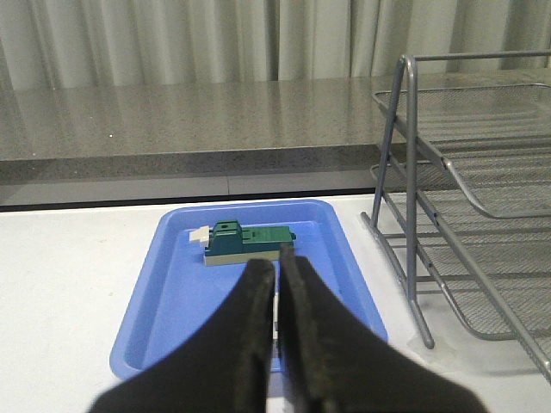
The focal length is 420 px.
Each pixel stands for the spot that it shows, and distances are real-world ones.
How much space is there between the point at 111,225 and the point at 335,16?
0.804 meters

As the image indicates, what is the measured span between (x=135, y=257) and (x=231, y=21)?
2.559 ft

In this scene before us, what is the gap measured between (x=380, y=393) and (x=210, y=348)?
0.030 m

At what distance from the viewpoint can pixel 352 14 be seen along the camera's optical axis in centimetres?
114.5

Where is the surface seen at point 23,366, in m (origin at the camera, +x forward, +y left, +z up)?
(0.425, 0.253, -0.180)

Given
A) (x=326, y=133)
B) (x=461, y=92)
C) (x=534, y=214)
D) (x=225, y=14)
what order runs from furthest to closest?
1. (x=225, y=14)
2. (x=326, y=133)
3. (x=461, y=92)
4. (x=534, y=214)

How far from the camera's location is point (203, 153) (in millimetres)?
706

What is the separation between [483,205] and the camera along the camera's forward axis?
349mm

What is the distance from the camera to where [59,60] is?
3.865 ft

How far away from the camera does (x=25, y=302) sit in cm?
51.6

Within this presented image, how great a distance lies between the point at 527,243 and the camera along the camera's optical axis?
56.3 cm

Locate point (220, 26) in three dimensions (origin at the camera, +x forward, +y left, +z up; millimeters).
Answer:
(1125, 147, 428)

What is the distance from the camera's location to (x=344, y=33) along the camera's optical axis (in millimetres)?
1149

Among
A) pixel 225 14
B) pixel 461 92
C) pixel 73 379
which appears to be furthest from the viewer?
pixel 225 14

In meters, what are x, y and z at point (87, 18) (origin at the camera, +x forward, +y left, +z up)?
(1.171, 0.519, 0.465)

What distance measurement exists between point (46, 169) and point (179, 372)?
2.421ft

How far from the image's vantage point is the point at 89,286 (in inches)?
21.21

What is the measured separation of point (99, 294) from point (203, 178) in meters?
0.270

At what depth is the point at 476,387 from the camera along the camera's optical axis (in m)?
0.381

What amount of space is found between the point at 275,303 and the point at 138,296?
0.516 ft

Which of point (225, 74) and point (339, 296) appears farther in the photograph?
point (225, 74)

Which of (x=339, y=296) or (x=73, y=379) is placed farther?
(x=339, y=296)

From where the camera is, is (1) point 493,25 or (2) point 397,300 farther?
(1) point 493,25
